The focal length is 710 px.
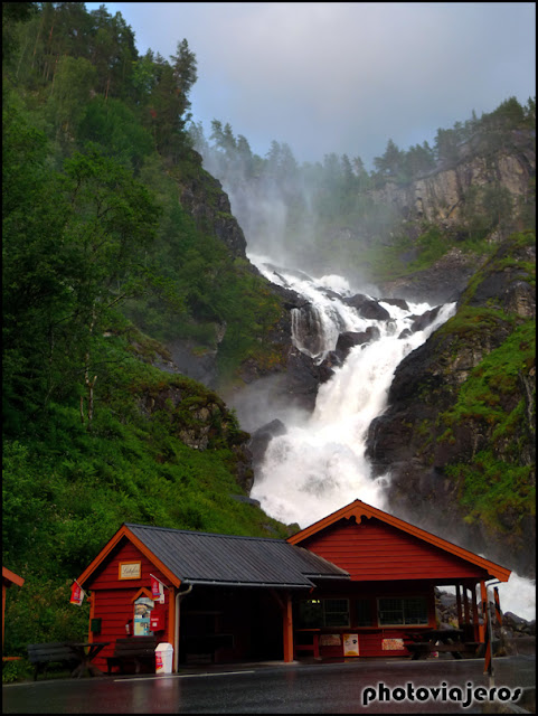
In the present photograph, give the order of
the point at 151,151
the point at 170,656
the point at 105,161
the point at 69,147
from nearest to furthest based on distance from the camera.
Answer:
1. the point at 170,656
2. the point at 105,161
3. the point at 69,147
4. the point at 151,151

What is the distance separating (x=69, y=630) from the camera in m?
21.7

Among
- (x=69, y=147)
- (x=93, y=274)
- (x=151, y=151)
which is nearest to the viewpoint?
(x=93, y=274)

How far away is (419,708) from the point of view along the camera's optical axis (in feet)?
35.6

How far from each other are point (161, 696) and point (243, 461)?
35220mm

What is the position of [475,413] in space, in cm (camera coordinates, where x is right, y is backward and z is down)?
(1563, -5391, 418)

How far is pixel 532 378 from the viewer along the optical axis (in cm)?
5116

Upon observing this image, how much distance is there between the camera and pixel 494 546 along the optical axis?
4431 cm

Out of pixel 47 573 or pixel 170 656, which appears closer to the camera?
pixel 170 656

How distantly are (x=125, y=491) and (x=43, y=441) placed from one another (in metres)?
4.32

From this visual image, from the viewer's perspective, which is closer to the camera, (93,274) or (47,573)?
(47,573)

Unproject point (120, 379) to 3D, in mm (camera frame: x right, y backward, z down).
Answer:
(-7159, -34344, 1050)

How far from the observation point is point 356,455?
2264 inches

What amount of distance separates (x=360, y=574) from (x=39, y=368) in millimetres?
16578

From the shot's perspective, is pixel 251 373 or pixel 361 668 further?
pixel 251 373

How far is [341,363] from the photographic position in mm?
72000

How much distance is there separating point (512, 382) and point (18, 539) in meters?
41.6

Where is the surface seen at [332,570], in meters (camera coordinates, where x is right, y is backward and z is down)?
(2.17, -24.30, 7.22)

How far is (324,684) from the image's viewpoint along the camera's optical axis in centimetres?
1484

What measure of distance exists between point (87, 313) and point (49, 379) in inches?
131

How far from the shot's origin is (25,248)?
1048 inches

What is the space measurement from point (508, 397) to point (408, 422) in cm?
839

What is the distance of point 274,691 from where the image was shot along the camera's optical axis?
1360 centimetres
